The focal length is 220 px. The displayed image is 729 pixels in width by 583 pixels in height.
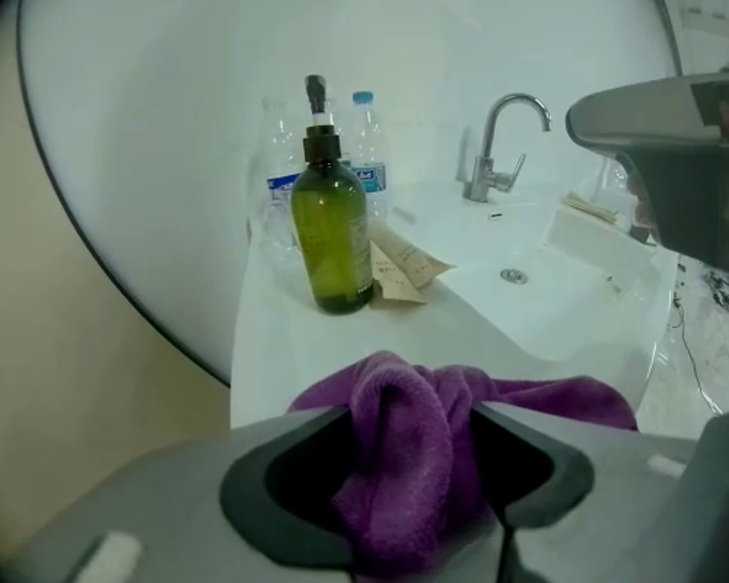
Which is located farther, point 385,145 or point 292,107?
point 385,145

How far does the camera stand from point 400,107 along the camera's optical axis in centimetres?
36.5

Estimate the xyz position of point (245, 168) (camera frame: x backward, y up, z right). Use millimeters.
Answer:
(-349, 214, -215)

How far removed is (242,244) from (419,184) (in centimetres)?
40.3

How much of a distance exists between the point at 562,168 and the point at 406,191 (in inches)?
28.57

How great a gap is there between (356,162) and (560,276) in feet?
1.774

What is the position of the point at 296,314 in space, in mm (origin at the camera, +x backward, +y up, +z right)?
(-213, -22, -66)

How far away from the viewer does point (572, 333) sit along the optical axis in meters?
0.291

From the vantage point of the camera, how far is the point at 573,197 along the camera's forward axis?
0.549 m

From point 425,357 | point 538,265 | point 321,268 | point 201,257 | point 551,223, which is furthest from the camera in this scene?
point 551,223

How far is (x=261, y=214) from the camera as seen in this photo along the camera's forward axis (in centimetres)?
38.9

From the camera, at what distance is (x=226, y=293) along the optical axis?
0.458 m

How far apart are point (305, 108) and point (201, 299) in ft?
1.403

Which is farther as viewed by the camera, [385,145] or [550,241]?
[550,241]

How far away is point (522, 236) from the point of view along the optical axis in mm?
498

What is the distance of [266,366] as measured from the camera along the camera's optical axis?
0.524 ft

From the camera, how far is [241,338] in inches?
6.97

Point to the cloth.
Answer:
[404,454]
